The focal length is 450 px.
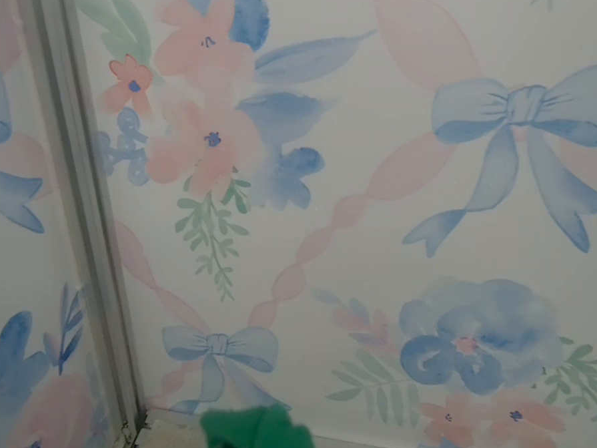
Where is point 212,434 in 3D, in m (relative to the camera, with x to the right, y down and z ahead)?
(-0.018, 0.040, 0.092)

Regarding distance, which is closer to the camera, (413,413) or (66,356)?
(66,356)

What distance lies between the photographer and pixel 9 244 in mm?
364

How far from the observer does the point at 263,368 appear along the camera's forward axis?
0.540 meters

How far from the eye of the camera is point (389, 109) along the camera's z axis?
15.49 inches

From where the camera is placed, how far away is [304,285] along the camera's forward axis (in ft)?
1.584

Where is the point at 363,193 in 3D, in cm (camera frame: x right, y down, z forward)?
(5.9, -2.8, 43.0)

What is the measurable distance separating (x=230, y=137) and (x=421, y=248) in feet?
0.685

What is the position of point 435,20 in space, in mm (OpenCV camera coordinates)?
(106, -151, 359)

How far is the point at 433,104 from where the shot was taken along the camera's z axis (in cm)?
38.8

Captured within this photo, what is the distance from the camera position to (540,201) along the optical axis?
0.415 meters

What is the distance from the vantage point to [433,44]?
0.367m

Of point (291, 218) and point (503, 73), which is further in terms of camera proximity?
point (291, 218)

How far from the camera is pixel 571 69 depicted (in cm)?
36.6

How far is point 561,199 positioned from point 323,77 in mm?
227

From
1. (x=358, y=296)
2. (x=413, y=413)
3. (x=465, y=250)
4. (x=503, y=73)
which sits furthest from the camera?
(x=413, y=413)

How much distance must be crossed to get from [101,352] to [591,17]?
556 millimetres

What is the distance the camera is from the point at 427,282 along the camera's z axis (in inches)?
18.24

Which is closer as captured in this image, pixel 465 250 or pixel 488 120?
pixel 488 120

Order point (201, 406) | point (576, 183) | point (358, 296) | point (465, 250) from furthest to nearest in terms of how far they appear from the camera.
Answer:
point (201, 406) > point (358, 296) > point (465, 250) > point (576, 183)

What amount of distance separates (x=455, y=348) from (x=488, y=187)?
170 mm

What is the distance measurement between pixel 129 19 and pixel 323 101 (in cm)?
18.6

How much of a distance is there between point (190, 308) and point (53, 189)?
19.5cm
